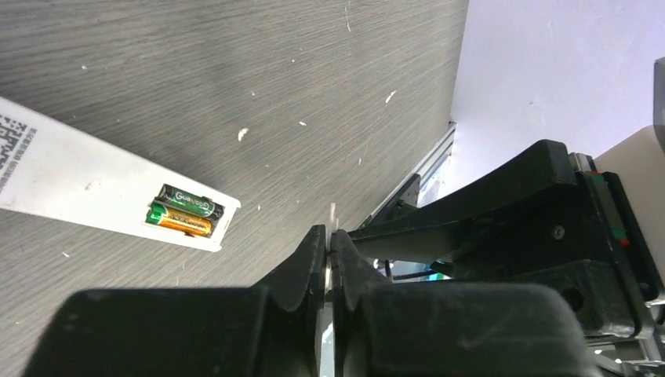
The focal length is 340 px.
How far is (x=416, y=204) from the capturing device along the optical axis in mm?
590

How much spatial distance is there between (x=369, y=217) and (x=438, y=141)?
0.276m

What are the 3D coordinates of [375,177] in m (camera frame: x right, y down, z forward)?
(0.055, -0.015, 0.441)

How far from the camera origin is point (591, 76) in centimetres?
53.7

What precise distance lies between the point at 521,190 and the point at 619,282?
0.145 feet

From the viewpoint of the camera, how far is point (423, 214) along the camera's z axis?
166 mm

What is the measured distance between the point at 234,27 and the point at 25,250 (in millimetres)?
152

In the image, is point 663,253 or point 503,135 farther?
point 503,135

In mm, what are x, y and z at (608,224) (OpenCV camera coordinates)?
(98, 12, 120)

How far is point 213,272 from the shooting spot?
0.243m

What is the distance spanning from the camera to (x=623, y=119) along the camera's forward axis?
1.782 ft

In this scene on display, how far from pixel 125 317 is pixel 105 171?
0.134 metres

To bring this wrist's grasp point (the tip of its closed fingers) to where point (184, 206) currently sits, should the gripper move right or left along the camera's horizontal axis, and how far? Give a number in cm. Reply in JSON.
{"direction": "left", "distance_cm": 7.7}

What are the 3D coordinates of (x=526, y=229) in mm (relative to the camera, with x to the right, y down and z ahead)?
(85, 18, 148)

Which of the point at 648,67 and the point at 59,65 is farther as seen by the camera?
the point at 648,67

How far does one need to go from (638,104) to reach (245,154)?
0.621 meters

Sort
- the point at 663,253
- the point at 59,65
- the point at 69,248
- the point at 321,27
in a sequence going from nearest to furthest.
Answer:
the point at 663,253
the point at 59,65
the point at 69,248
the point at 321,27

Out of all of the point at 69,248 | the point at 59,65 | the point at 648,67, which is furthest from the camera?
the point at 648,67

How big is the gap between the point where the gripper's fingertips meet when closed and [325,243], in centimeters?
3.1

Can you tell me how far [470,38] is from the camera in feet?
1.971

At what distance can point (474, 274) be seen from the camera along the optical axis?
17.5 centimetres

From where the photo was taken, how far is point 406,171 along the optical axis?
1.772 ft

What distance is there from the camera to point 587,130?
0.577 meters

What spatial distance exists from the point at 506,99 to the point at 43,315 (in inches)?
27.24

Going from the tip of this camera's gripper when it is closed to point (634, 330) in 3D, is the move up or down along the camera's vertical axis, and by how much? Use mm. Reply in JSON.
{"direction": "down", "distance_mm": 24}

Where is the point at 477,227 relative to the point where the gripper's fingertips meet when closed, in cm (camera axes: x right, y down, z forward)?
(7.0, -0.1, 0.8)

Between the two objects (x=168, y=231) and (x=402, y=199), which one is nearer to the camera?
(x=168, y=231)
